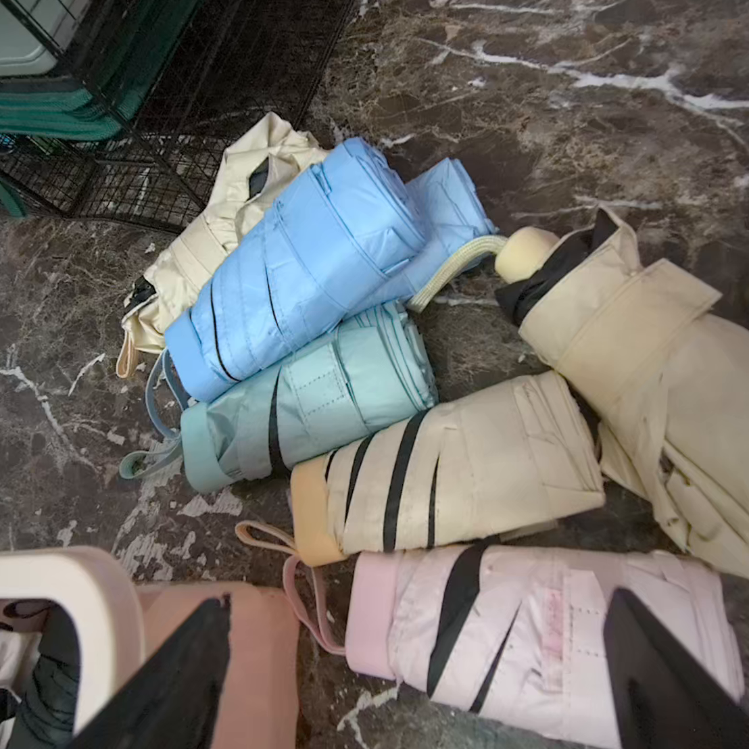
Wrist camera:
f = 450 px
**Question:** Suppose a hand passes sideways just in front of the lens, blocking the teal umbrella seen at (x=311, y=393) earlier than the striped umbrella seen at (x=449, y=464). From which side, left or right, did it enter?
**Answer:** left

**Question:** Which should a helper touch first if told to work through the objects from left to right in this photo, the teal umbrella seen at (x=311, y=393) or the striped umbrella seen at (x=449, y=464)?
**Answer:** the teal umbrella

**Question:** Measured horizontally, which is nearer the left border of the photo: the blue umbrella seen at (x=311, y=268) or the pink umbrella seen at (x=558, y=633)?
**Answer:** the blue umbrella

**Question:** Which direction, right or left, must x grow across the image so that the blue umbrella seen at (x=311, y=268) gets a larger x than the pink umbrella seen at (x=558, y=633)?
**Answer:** left

